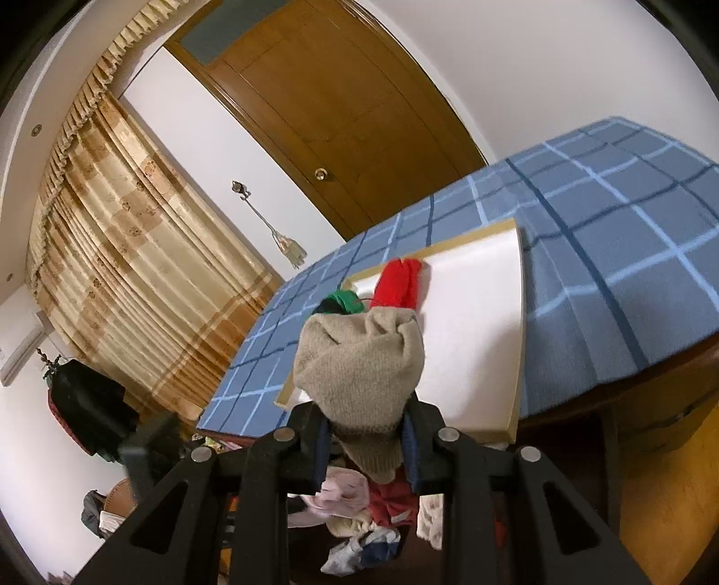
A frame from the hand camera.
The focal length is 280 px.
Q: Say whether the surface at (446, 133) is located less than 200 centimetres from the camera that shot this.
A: yes
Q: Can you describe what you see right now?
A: My black gripper is holding a bunched beige cloth in a bedroom, with a blue plaid bed, a white box or board holding red and green fabric, a pile of clothes below, patterned curtains and a wooden door.
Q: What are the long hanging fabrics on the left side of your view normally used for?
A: Covering a window
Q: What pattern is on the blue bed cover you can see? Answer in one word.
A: Plaid
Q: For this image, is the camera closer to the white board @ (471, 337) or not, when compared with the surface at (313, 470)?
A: no
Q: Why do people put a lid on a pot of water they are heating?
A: To make it boil faster
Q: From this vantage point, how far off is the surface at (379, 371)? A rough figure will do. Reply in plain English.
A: The depth is 9 centimetres.
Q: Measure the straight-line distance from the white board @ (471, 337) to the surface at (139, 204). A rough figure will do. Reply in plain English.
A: approx 178 centimetres
